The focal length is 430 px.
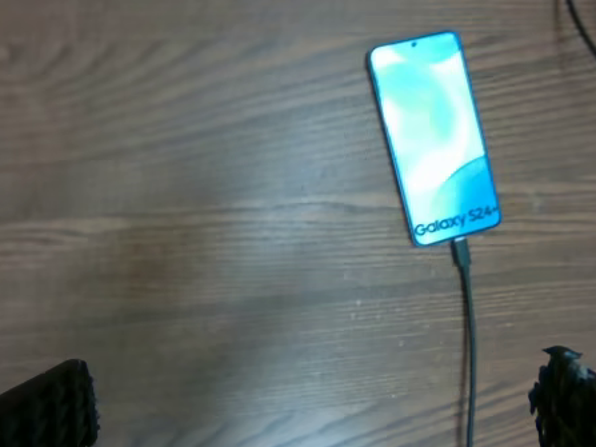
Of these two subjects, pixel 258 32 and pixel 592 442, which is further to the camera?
pixel 258 32

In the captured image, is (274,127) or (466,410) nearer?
(274,127)

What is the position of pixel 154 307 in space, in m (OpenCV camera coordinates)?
(-0.105, 0.061, 0.315)

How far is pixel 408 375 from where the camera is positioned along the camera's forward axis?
0.343 m

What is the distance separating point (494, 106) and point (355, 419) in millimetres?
275

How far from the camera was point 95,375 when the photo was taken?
0.311 meters

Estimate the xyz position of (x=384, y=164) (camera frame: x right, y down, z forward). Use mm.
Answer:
(68, -46, 338)

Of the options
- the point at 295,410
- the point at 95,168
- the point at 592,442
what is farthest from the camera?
the point at 295,410

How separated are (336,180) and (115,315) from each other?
0.190 metres

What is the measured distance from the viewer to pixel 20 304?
303 millimetres

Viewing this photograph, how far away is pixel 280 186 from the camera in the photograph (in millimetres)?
327

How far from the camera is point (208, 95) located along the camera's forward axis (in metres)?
0.320

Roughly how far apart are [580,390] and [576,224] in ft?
1.103

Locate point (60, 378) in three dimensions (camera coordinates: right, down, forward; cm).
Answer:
(-4.5, 2.9, 8.1)

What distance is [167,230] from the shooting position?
0.316m

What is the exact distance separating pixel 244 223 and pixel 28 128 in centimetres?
16.4

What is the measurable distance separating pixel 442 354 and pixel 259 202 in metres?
0.190

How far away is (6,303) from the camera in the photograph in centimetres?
30.2

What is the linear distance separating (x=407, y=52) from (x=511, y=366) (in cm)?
26.7

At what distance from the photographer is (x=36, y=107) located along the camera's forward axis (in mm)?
304

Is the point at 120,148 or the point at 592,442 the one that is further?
the point at 120,148

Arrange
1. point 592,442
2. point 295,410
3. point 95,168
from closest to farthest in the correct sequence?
point 592,442 → point 95,168 → point 295,410

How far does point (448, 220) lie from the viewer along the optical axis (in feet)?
1.105
